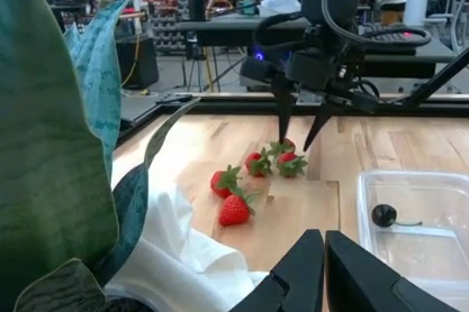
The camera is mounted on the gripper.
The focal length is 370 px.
(1) If some code reports x(the strawberry located at (290, 162)) < x(the small dark round fruit located at (382, 212)) for this photo, which way across the image, right or left, does its x-axis run?
Solution: right
(2) If y coordinates were measured upward from the bottom edge of the photo, which of the small dark round fruit located at (382, 212) or the strawberry located at (290, 162) would have the smaller y?
Solution: the small dark round fruit
(3) Someone meant to say 'the left one' of the strawberry located at (290, 162) and the small dark round fruit located at (382, 212), as the camera sees them, but said 'the right one' by mistake. Which did they intend, the strawberry located at (290, 162) or the small dark round fruit located at (382, 212)?
Solution: the strawberry
